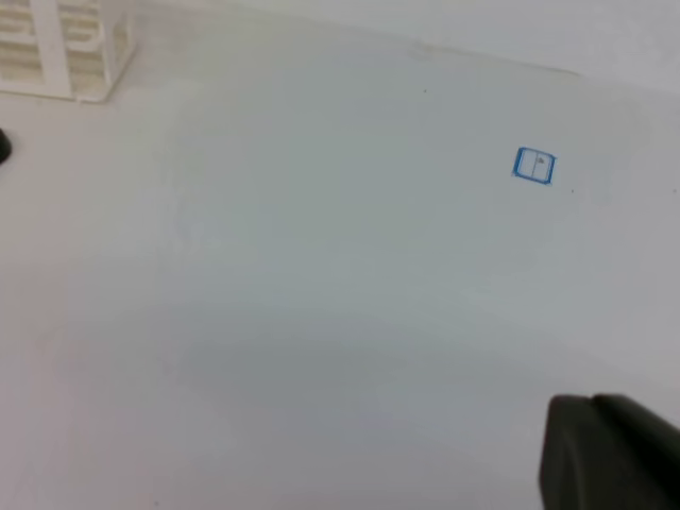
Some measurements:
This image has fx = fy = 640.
(1) Pixel (x=169, y=158) is how far from the camera?
Solution: Estimated at 0.380 m.
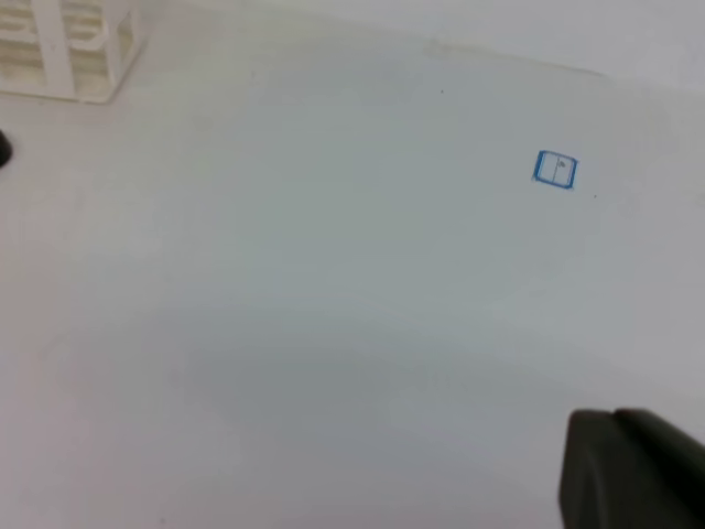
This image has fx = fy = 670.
(2) Pixel (x=647, y=97) is how far from the camera?
Solution: Estimated at 0.532 m.
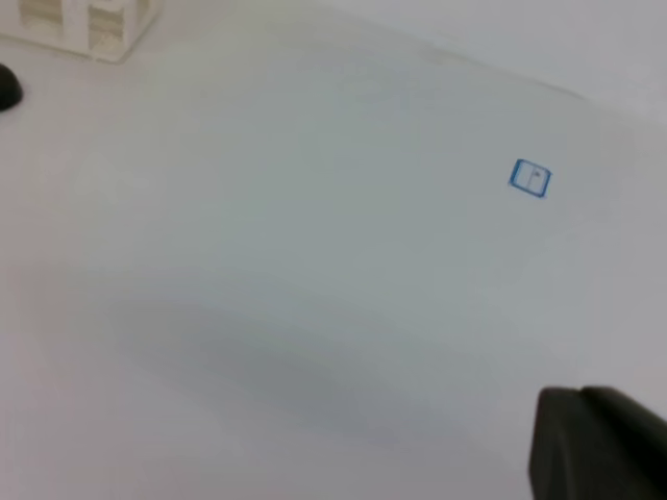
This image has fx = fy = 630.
(3) Pixel (x=120, y=352) is how far from the camera?
Solution: Estimated at 0.263 m.
